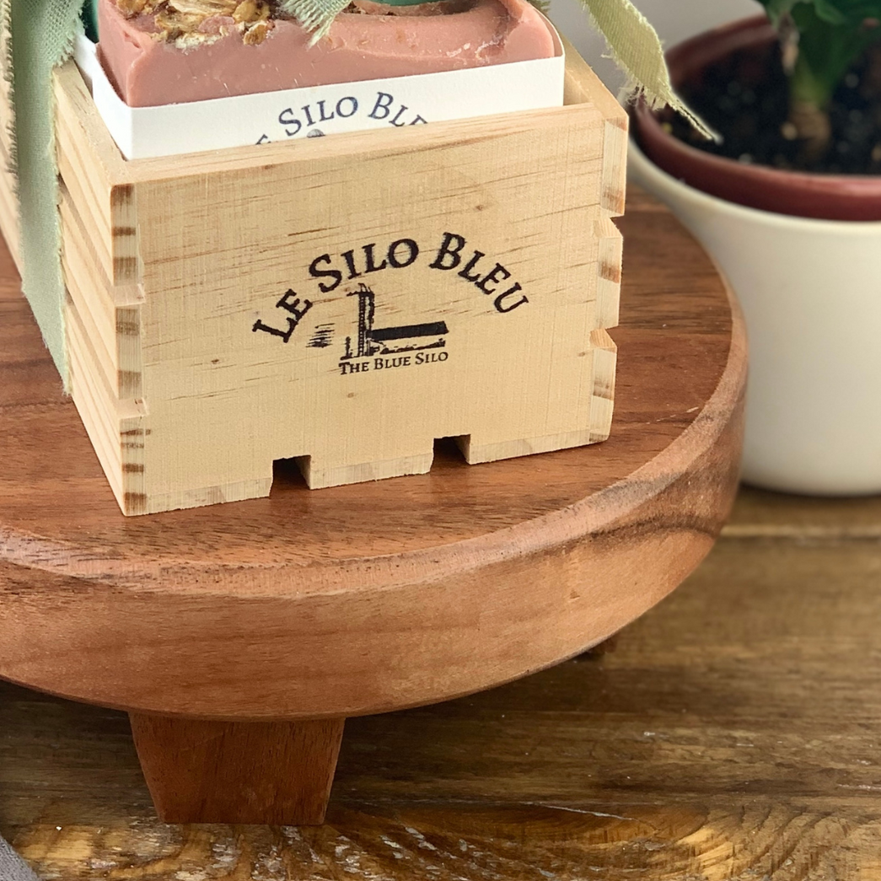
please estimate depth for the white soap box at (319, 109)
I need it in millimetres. 456 mm.
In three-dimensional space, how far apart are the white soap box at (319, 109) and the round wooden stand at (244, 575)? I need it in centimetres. 8.9 cm.
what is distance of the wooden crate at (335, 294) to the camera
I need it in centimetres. 46.7 cm.
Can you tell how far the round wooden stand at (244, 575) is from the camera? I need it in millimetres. 463 mm.
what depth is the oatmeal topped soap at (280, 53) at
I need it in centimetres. 44.7 cm.
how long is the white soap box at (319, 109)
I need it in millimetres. 86 mm.
